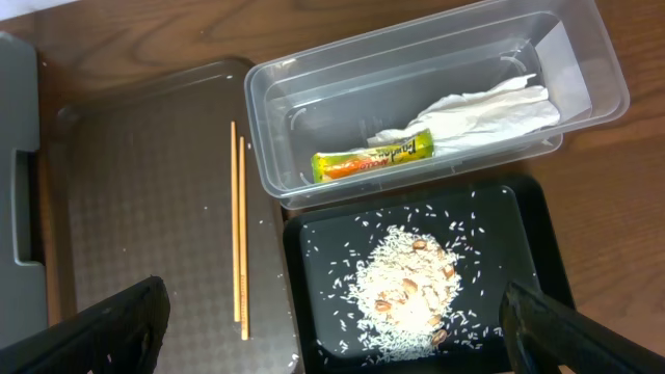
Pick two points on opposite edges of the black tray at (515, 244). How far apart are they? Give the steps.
Physical size ≈ 28.2 cm
Edge pixels: (295, 308), (562, 264)
Size in pixels = √((562 − 295)² + (308 − 264)²) = 271 px
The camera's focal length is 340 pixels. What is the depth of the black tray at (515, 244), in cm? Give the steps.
Depth = focal length × physical size / size in pixels = 340 × 28.2 / 271 = 35.4 cm
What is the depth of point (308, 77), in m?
0.362
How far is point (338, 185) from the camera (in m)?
0.348
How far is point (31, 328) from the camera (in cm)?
40.6
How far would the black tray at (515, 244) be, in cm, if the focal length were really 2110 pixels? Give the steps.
Depth = focal length × physical size / size in pixels = 2110 × 28.2 / 271 = 219.6 cm
